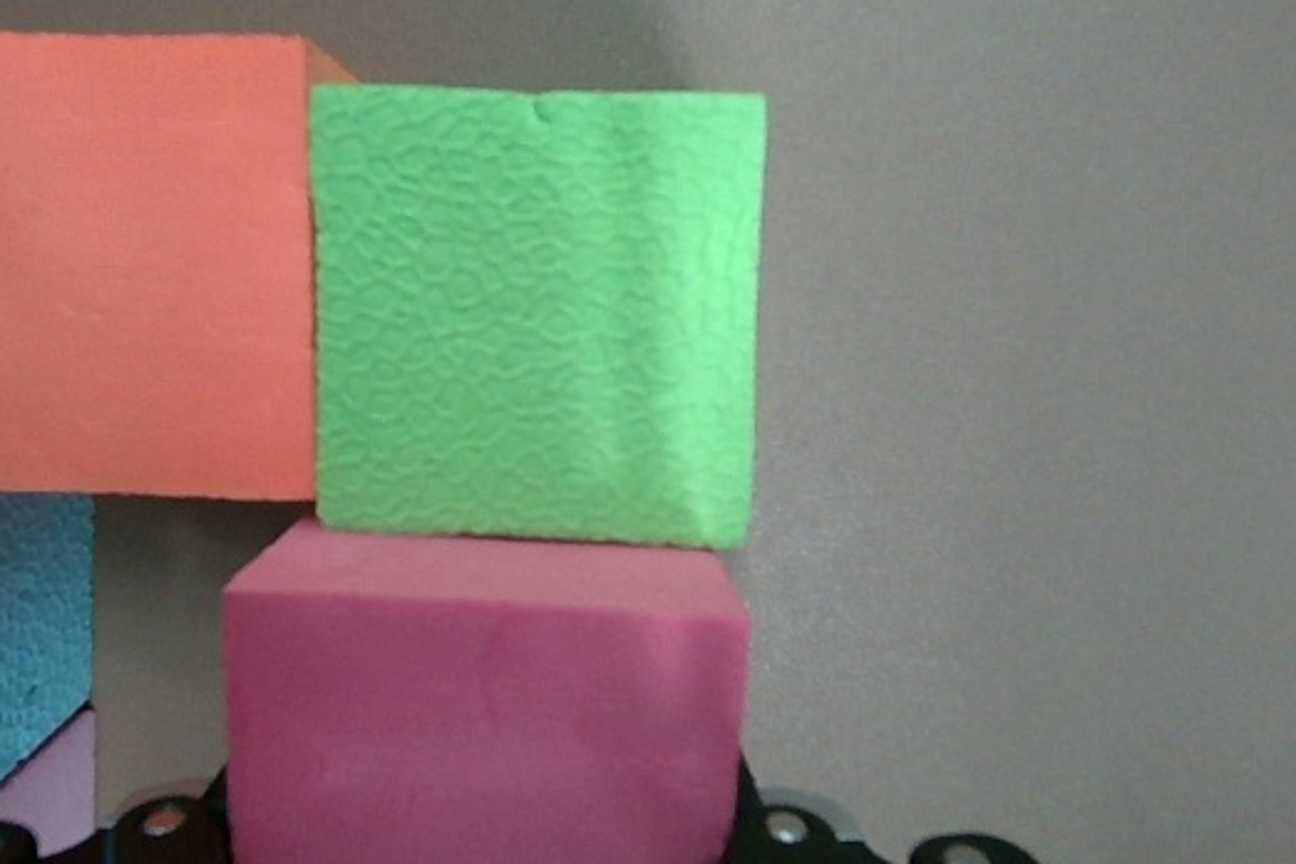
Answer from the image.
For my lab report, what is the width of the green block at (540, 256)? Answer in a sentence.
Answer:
Edge to edge, the green block at (540, 256) spans 57 millimeters.
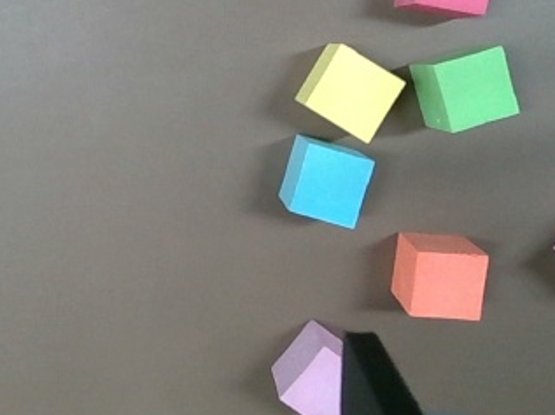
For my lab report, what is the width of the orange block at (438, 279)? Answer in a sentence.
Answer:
Edge to edge, the orange block at (438, 279) spans 77 millimeters.
